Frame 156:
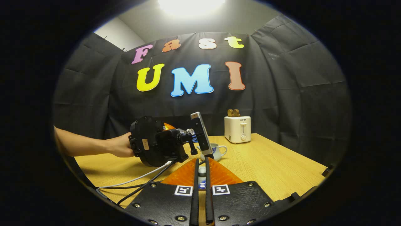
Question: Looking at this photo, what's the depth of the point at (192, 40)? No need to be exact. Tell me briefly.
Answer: The point at (192, 40) sits 82 cm from the camera.

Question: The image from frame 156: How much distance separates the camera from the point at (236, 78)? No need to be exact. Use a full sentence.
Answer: The z-distance from the camera to the point at (236, 78) is 77 cm.

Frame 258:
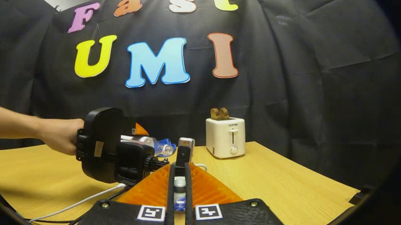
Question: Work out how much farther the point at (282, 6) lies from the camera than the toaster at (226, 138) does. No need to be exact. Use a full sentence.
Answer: Seen from the camera, the point at (282, 6) lies further off than the toaster at (226, 138) by about 15 cm.

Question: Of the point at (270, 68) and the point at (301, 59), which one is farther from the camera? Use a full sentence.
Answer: In this photo, of the point at (301, 59) and the point at (270, 68), the more distant one is the point at (270, 68).

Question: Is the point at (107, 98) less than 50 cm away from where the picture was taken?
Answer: No.

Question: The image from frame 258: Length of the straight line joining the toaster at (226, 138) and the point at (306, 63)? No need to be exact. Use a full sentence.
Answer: The distance from the toaster at (226, 138) to the point at (306, 63) is 63 cm.

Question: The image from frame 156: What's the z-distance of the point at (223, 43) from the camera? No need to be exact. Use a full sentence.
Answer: Measured from the camera, the point at (223, 43) is 79 cm away.

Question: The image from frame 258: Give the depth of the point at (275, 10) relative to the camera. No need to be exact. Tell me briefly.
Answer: The point at (275, 10) is at a depth of 75 cm.

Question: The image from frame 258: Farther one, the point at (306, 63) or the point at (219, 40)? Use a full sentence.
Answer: Out of the point at (306, 63) and the point at (219, 40), the one further from the camera is the point at (219, 40).

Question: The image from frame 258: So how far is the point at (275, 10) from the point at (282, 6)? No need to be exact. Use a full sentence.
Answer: As the crow flies, the point at (275, 10) to the point at (282, 6) is 7 cm.

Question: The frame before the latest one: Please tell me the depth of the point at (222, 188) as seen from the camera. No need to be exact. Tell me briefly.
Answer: The depth of the point at (222, 188) is 6 cm.

